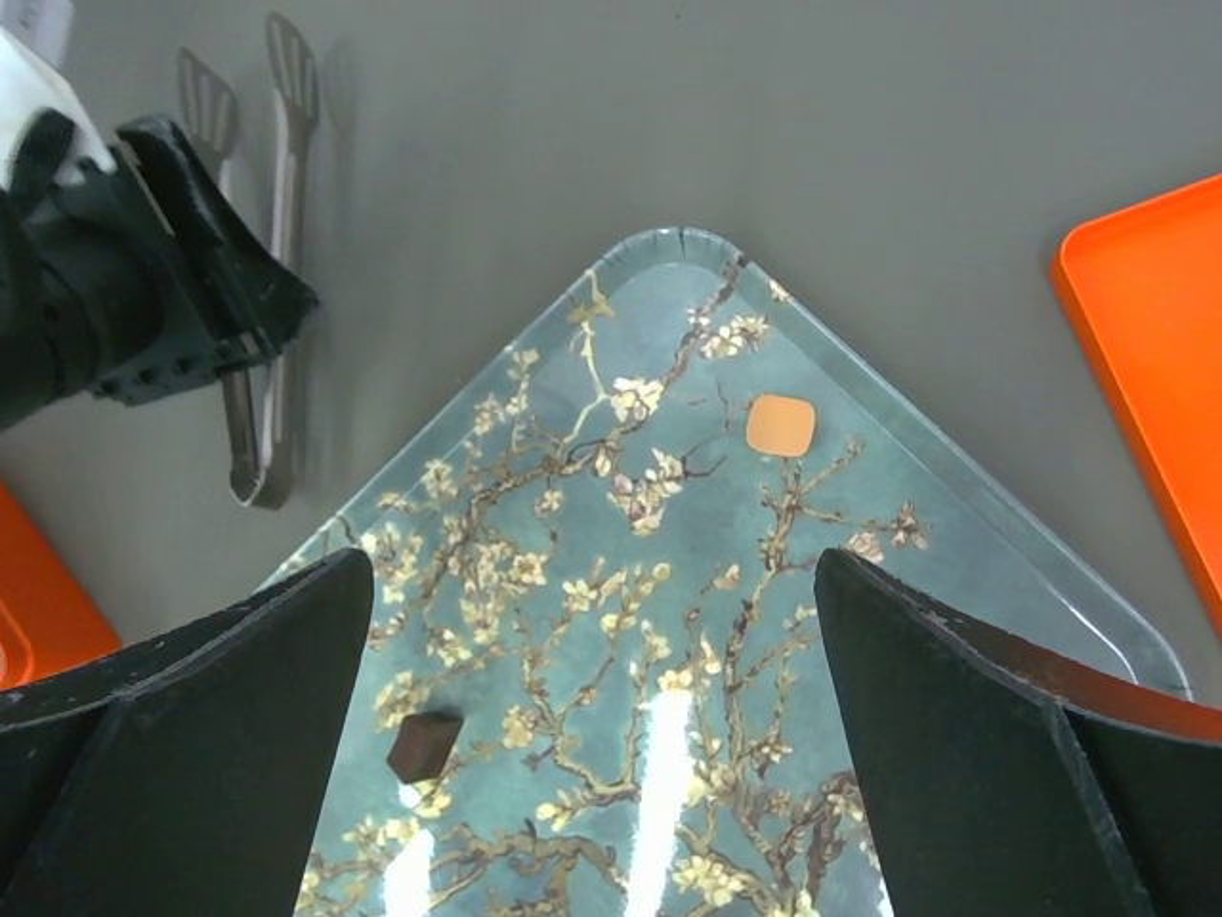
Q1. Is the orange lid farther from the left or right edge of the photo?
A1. Left.

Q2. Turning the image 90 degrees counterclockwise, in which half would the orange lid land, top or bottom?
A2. Top.

